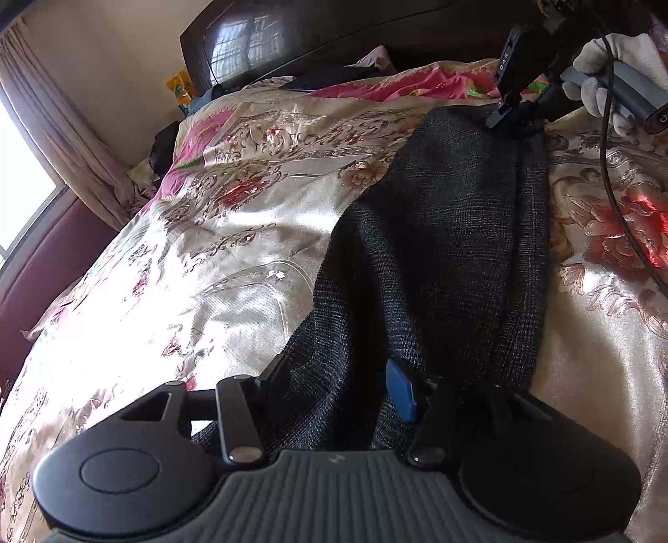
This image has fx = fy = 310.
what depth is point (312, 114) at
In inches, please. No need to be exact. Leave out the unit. 22
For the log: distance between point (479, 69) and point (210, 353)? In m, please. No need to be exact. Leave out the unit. 0.57
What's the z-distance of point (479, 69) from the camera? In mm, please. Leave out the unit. 384
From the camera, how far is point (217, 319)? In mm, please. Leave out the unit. 309
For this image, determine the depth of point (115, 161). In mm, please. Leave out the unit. 1552
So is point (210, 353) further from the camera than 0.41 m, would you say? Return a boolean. false
